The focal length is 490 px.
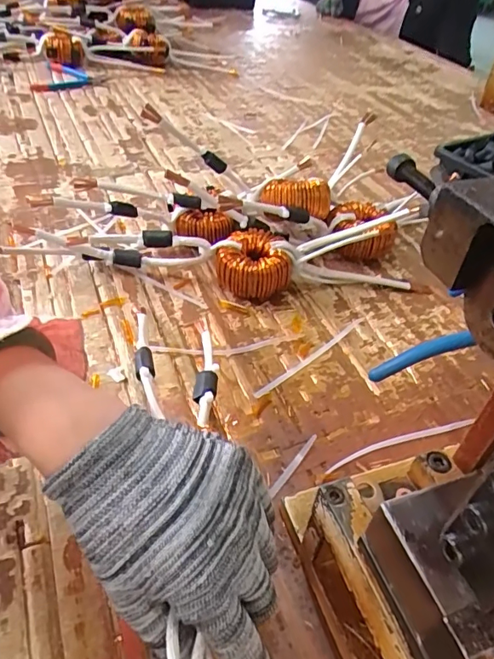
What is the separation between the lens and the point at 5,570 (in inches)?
12.07

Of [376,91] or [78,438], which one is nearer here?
[78,438]

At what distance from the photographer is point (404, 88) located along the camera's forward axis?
40.21 inches

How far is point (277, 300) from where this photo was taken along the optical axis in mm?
518

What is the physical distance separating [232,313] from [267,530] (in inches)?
11.21

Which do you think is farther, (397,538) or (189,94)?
(189,94)

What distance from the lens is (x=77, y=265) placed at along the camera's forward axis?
1.760ft

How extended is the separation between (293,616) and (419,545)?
13.1 cm

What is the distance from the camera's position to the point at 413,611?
0.213 metres

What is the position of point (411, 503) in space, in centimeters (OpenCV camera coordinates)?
(7.6, 8.1, 22.7)

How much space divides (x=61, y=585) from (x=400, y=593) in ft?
0.676

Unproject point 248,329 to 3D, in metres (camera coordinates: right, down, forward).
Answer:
(0.001, 0.000, 0.484)

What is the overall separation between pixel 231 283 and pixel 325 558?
0.284 metres

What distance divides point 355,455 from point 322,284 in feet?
0.714

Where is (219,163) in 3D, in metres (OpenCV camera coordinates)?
(-0.030, -0.177, 0.523)

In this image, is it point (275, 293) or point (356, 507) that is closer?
point (356, 507)

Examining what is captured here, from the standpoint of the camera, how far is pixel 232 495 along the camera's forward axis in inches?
8.89

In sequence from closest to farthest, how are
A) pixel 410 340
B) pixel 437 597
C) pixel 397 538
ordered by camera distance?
pixel 437 597 < pixel 397 538 < pixel 410 340

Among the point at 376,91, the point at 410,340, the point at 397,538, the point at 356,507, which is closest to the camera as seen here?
the point at 397,538

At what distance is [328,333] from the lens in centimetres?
49.0

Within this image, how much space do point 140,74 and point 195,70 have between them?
121 millimetres

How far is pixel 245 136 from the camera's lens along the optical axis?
792mm

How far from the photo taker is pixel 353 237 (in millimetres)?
504
